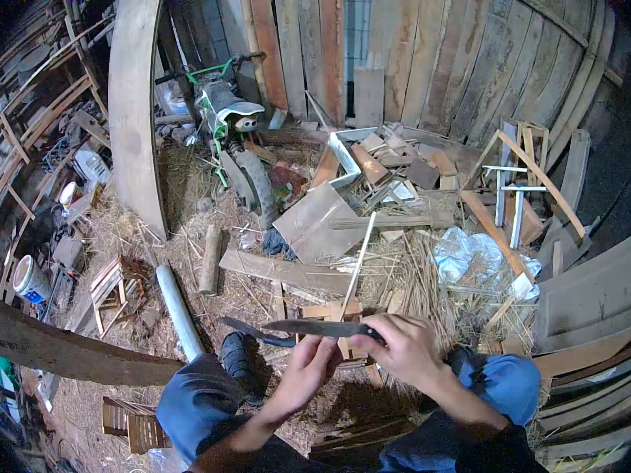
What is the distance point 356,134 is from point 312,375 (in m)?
1.256

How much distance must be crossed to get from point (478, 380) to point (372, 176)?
1.009 meters

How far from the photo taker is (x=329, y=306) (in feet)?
2.386

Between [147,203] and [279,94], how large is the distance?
997 millimetres

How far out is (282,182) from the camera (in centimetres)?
119.2

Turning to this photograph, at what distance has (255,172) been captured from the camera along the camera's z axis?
90.9cm

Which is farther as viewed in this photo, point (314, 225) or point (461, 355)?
point (314, 225)

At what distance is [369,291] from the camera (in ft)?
2.926

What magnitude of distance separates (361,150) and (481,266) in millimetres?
845

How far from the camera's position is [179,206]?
1.210m

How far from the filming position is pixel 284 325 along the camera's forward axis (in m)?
0.270

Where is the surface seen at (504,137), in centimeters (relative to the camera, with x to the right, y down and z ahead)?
(83.6, -44.8, 76.6)

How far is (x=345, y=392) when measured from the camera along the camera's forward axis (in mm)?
692

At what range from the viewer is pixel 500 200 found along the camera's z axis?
0.886 meters

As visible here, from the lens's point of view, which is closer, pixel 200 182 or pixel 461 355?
pixel 461 355

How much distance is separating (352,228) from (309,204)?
199mm

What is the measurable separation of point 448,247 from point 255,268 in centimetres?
82.8

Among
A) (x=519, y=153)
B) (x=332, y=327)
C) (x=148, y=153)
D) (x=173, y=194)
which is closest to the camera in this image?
(x=332, y=327)

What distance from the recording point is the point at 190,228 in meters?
1.170

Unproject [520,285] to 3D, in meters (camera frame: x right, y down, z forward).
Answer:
(0.914, 0.218, 0.774)

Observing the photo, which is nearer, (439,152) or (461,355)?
(461,355)

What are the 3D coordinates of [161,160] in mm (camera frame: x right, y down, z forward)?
(-1003, -497, 1284)

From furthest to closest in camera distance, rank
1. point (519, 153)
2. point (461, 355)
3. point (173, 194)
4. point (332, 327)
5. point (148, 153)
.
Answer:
point (173, 194)
point (148, 153)
point (519, 153)
point (461, 355)
point (332, 327)
